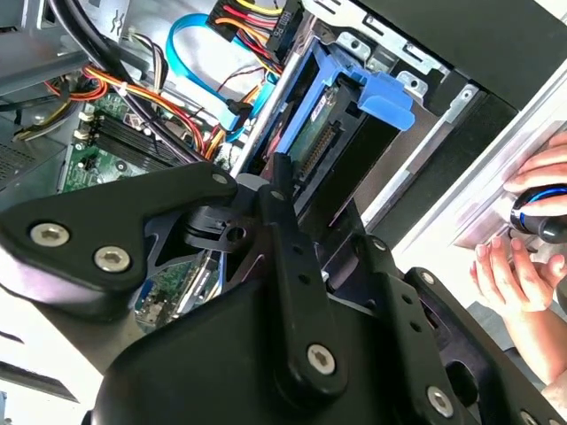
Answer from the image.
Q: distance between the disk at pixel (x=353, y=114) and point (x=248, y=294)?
7.9 centimetres.
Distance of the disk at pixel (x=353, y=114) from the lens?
12.7 centimetres.
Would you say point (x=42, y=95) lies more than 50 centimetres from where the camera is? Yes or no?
No.
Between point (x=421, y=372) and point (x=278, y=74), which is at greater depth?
Point (x=278, y=74).
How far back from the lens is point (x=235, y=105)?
15.7 centimetres.
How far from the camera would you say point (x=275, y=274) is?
8.1 centimetres.
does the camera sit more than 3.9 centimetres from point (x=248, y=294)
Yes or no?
Yes.
